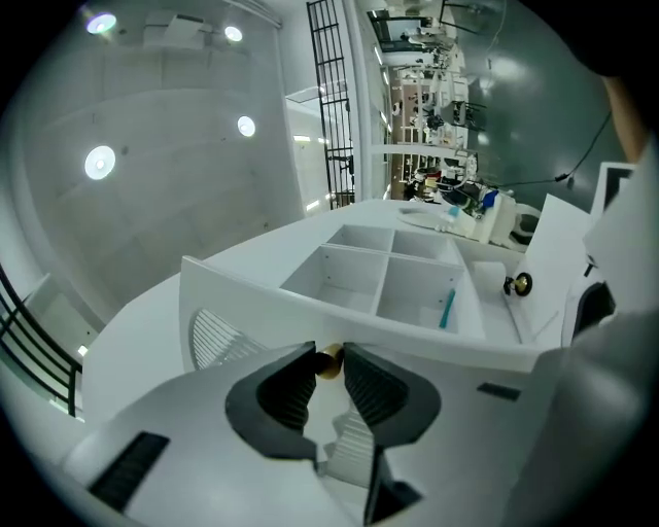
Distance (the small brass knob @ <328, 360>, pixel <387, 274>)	61 cm
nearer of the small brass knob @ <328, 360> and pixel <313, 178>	the small brass knob @ <328, 360>
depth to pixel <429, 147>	282 cm
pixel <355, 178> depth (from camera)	423 cm
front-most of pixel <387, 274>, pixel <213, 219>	pixel <387, 274>
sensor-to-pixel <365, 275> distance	70 cm
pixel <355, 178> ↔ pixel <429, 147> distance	218 cm
